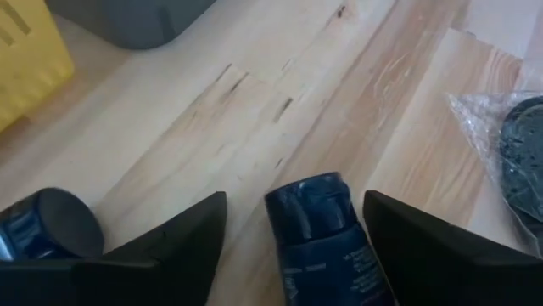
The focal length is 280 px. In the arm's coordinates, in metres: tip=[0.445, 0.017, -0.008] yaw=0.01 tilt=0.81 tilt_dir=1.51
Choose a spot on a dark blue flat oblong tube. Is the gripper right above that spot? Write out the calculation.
Dark blue flat oblong tube: at (327, 234)
Where the gripper would land: (298, 203)
Offset right in the picture ≈ 0.005 m
Offset up in the picture ≈ -0.016 m
Picture right, in the arm's axes = (cos(yaw), sin(yaw)) = (cos(0.01), sin(0.01)) = (1.000, 0.010)
Picture up, in the arm's axes = (-sin(yaw), cos(yaw)) = (-0.010, 1.000)
Move = offset right · picture right + offset up · picture up = 0.005 · (1.000, 0.010) + (-0.016) · (-0.010, 1.000) = (0.005, -0.016) m
Target = tip + move = (0.445, 0.017) + (0.005, -0.016) = (0.450, 0.001) m
Distance to move = √(0.005² + (-0.016)²) = 0.017 m
Lined up (within 0.02 m)? 0.017 < 0.02, so yes
